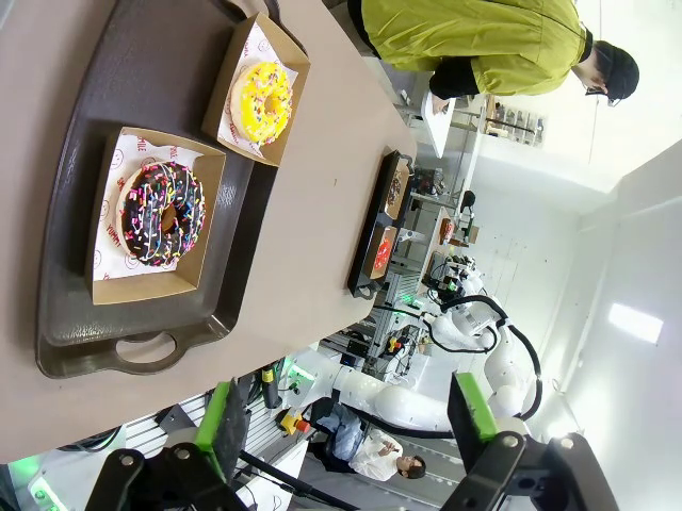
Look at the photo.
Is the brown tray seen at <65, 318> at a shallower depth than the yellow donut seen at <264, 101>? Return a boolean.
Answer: True
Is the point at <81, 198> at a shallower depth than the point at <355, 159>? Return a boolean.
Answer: True
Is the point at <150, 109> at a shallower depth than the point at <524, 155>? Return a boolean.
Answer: True
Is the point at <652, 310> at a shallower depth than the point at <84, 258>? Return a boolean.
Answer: False
